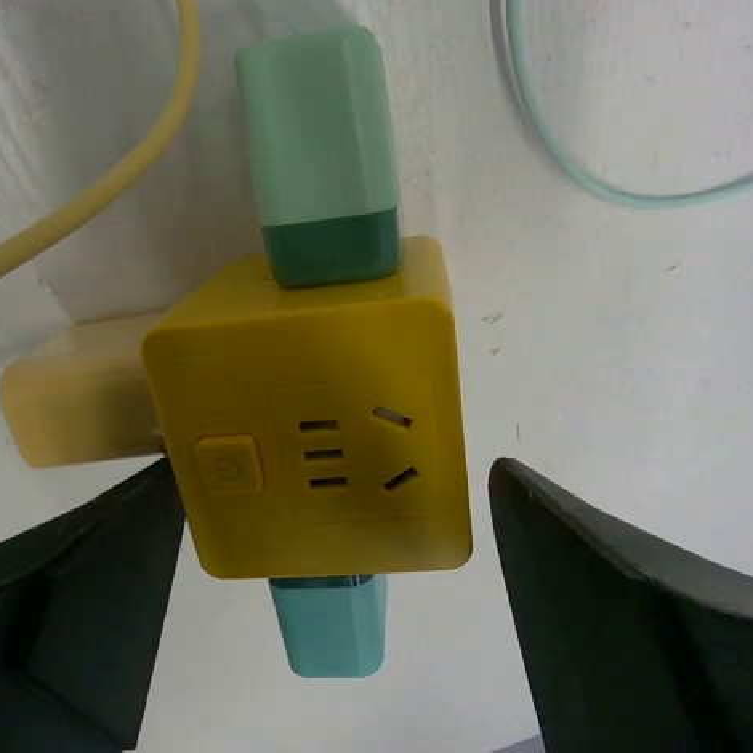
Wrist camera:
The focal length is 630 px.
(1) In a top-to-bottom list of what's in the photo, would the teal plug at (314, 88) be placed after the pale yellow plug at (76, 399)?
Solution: No.
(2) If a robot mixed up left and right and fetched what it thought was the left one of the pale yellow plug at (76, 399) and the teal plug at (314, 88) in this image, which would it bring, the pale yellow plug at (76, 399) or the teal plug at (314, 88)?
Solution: The teal plug.
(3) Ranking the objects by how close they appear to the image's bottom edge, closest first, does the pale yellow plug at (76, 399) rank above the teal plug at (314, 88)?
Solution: Yes.
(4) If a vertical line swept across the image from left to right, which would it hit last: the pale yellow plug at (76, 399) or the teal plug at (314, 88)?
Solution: The teal plug.
